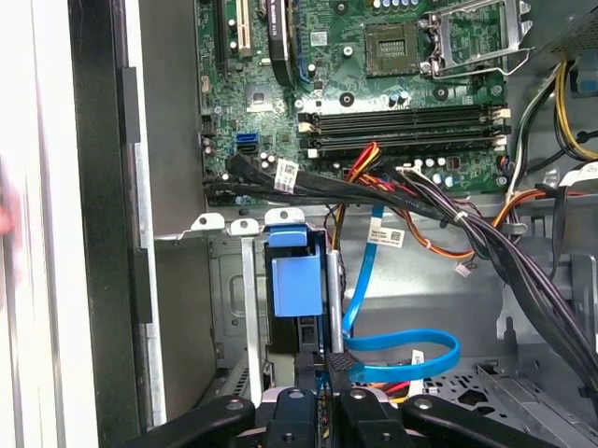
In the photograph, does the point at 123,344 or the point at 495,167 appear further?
the point at 495,167

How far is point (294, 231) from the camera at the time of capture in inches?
6.24

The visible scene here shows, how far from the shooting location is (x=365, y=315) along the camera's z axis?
0.317 metres

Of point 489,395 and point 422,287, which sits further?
point 422,287

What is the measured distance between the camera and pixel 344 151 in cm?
27.7

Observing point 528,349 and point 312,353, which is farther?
point 528,349

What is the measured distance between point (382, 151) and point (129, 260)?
0.661 feet

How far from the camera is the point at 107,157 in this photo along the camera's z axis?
0.149 metres

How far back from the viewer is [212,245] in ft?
1.048

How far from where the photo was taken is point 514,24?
0.267 metres

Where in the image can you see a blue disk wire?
(399, 337)

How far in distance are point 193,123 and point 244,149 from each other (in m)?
0.043

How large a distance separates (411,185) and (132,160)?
170 millimetres

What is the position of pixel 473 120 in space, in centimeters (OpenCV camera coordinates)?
(13.6, -8.3, 28.4)

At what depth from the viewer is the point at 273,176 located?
0.770 ft

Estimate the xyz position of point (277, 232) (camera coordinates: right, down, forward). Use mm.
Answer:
(-8, 2, 158)

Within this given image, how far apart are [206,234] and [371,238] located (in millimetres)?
129

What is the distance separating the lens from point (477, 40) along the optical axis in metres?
0.290
